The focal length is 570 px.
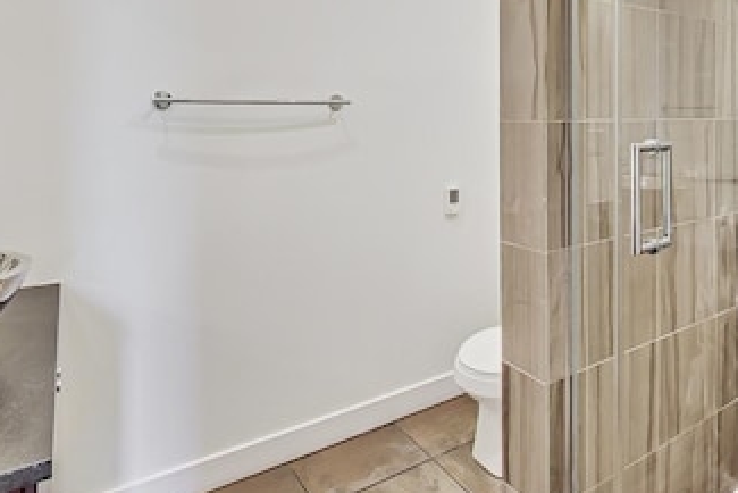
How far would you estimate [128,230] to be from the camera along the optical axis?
1860mm

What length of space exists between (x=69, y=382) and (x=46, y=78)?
90cm

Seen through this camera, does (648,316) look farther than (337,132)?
No

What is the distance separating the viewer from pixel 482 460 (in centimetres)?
215

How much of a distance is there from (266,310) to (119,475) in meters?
0.65

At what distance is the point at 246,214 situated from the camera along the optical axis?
2.04 metres

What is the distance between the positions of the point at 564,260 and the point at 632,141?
1.21ft

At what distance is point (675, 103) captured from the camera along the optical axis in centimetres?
148

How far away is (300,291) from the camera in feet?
7.19

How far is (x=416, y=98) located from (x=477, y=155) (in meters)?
0.43

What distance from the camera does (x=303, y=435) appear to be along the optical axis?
2272 millimetres

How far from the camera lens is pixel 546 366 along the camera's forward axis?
133 cm

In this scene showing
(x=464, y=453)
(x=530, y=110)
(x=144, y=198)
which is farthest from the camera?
(x=464, y=453)

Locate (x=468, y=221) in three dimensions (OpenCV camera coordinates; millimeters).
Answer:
(469, -128, 2588)

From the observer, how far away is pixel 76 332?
184cm

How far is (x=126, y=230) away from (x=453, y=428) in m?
1.46

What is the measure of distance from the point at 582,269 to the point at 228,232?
1.20 metres

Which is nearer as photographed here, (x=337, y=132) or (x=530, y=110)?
(x=530, y=110)

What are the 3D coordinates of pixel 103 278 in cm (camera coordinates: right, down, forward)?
(-79, 8, 185)

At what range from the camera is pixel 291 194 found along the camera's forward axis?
211cm

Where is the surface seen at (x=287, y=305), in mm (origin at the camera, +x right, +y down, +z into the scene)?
(-284, 198, 2173)

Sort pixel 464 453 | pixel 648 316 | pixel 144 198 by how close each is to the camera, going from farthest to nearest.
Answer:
pixel 464 453 → pixel 144 198 → pixel 648 316
